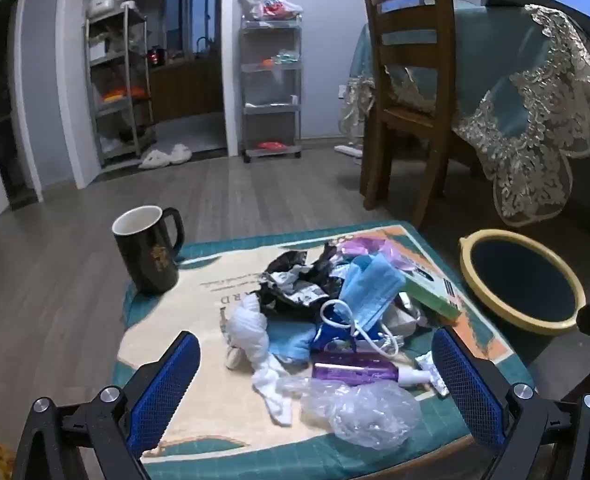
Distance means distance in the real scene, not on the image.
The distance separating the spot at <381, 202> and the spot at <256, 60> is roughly 1.09 metres.
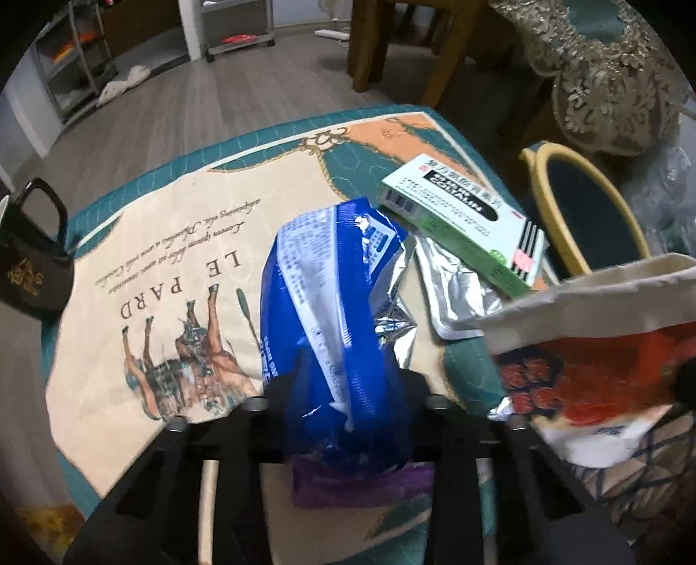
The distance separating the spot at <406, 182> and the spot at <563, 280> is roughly 0.17 metres.
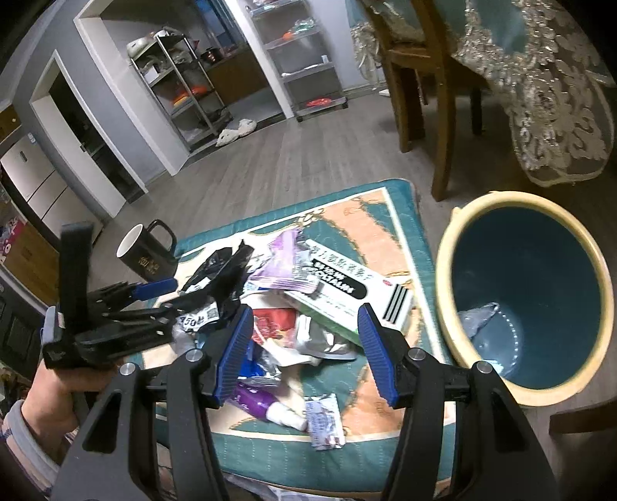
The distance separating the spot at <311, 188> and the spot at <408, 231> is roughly 0.60 metres.
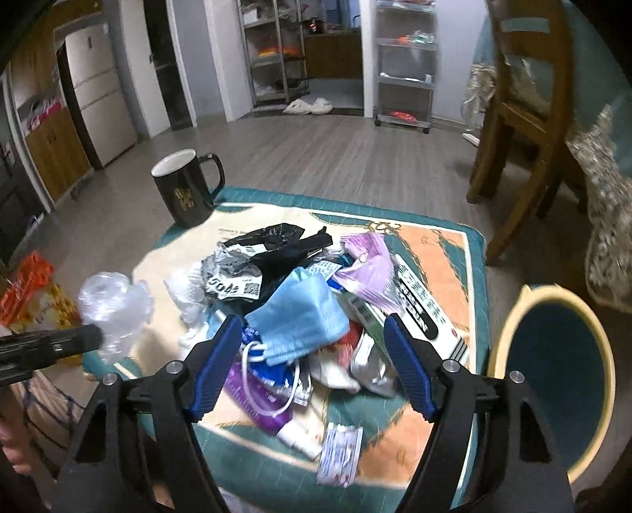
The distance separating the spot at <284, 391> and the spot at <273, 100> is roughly 2.44 metres.
